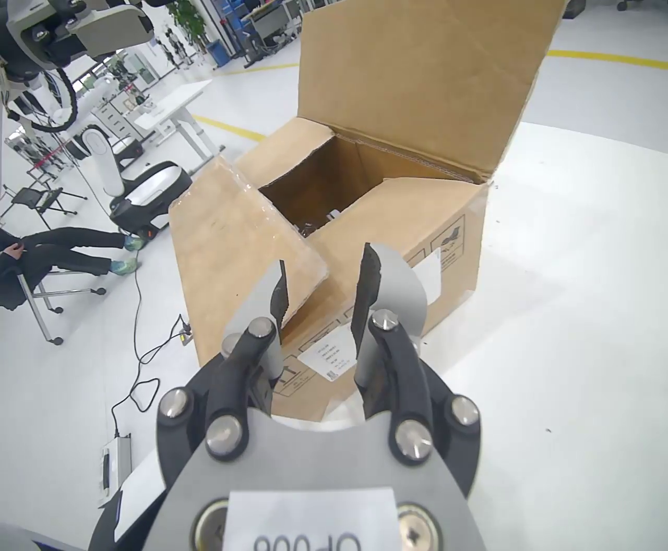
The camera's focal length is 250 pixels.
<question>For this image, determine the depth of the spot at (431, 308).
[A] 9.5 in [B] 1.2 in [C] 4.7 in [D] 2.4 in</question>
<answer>A</answer>
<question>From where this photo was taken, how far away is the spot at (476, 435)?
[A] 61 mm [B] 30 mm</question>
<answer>A</answer>
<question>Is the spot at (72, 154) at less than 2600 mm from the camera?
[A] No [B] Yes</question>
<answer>B</answer>
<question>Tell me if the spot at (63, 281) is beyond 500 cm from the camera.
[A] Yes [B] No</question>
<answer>B</answer>
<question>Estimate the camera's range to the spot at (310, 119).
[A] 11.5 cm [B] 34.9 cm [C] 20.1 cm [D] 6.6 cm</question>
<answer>B</answer>
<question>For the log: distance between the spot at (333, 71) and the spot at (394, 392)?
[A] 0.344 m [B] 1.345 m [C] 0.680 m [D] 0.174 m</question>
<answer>A</answer>
